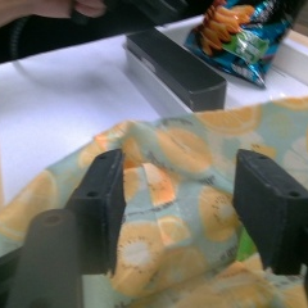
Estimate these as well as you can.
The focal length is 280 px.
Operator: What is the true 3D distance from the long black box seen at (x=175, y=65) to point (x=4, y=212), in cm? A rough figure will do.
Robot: Roughly 25 cm in a straight line.
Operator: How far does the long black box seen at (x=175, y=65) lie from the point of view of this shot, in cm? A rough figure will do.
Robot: Approximately 34 cm.
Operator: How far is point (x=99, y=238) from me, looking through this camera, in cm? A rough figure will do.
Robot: 7 cm, roughly.
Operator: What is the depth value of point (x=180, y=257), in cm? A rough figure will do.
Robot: It's 18 cm away.
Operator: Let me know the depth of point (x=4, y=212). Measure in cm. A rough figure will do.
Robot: Roughly 17 cm from the viewpoint.
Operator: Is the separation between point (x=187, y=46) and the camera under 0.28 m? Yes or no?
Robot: No.
